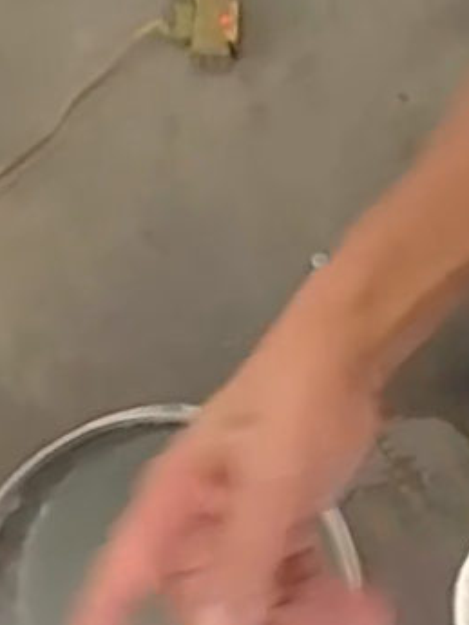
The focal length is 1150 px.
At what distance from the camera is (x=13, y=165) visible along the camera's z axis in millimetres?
1202

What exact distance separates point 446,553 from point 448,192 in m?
0.790

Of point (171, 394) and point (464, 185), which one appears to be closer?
point (464, 185)

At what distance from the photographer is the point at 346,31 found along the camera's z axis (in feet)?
3.878

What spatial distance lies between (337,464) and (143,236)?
0.791 m

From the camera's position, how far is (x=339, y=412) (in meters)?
0.439

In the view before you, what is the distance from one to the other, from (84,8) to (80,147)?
147 millimetres

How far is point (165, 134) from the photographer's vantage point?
1.203 m

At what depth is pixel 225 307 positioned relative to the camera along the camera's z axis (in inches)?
46.88

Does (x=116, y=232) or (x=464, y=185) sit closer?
(x=464, y=185)

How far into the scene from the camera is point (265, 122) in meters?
1.198

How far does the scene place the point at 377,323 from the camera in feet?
1.476

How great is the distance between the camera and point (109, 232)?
120.1 cm

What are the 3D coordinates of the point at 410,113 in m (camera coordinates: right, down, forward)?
(0.178, -0.201, 1.146)

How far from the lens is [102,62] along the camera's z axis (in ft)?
3.916

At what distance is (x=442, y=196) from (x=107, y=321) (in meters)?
0.768

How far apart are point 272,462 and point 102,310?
783 millimetres

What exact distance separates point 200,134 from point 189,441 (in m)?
0.799

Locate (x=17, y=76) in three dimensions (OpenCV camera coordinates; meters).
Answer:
(-0.230, -0.249, 1.211)

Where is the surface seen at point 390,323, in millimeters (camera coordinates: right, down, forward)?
(61, 4, 451)
